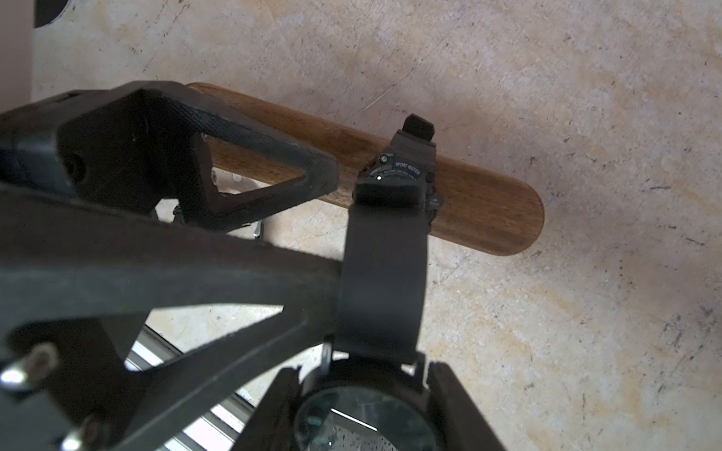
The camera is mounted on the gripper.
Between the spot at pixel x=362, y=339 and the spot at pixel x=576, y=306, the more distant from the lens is the spot at pixel x=576, y=306.
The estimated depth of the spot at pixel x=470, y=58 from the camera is 11 inches.
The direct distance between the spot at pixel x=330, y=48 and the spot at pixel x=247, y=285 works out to 11 inches.
